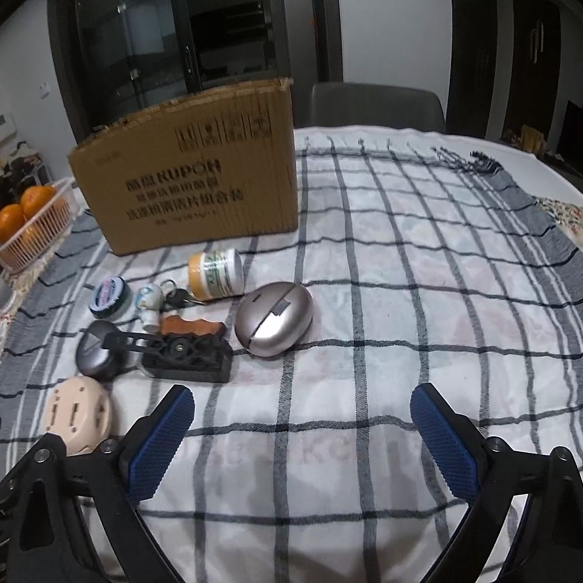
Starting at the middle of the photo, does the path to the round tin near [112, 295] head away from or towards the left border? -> Towards
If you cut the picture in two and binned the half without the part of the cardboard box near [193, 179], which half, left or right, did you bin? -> Right
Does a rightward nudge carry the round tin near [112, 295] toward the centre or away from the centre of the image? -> Toward the centre
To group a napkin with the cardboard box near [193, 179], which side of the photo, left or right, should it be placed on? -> Left
